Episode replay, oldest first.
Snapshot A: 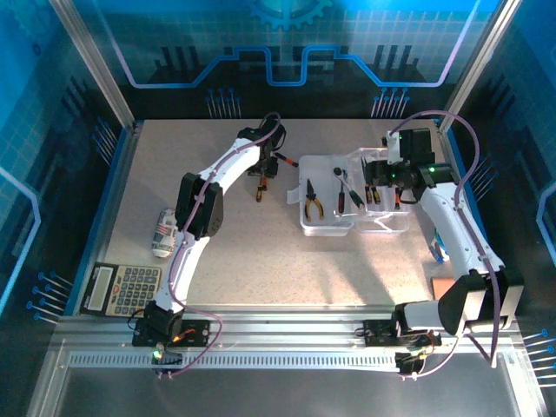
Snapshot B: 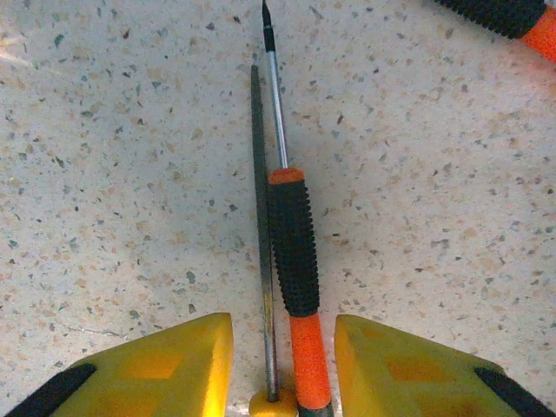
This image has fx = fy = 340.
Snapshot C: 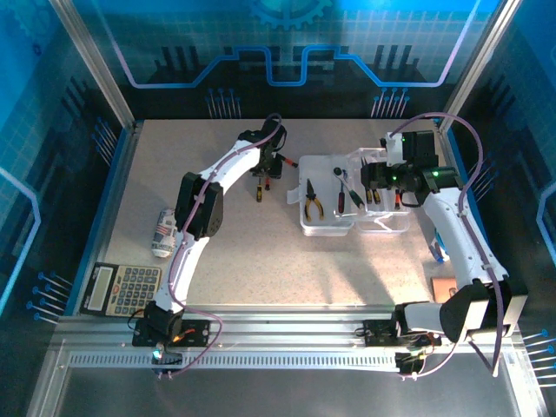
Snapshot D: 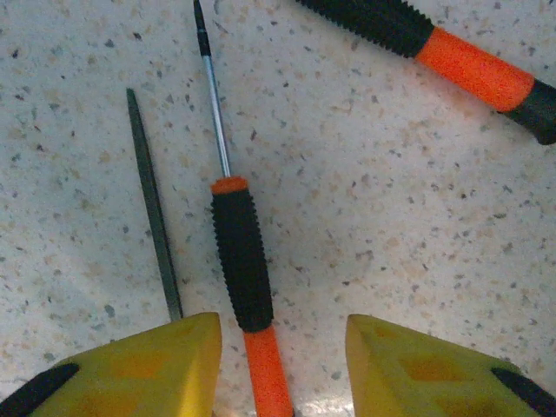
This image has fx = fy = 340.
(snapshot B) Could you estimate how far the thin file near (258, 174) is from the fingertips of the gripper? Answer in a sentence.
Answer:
The gap is 50 millimeters.
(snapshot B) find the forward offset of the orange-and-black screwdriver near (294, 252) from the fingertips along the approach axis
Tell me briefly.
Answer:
About 20 millimeters along the axis.
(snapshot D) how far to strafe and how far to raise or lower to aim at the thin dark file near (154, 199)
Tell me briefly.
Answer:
Roughly 40 millimeters left and 27 millimeters up.
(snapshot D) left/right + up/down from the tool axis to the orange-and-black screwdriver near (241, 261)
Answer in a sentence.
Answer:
Move 12 millimeters left and 13 millimeters up.
